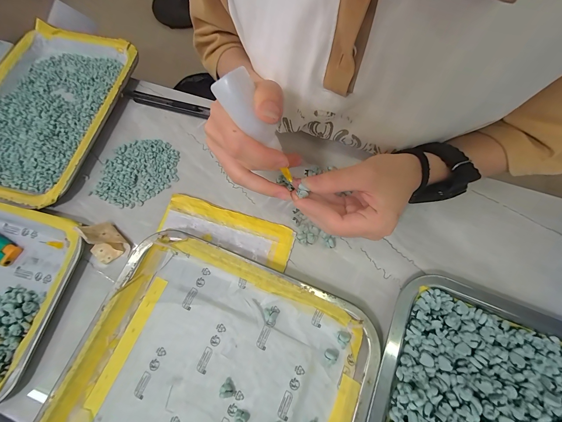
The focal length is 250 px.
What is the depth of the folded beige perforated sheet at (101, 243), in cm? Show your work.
Edge pixels: (80, 225), (106, 264)
Actual span ≈ 5.2 cm
Span in the image = √((106 − 80)² + (264 − 225)²) = 47 px
Depth = focal length × actual span ÷ span in the image = 250 × 5.2 ÷ 47 = 27.7 cm
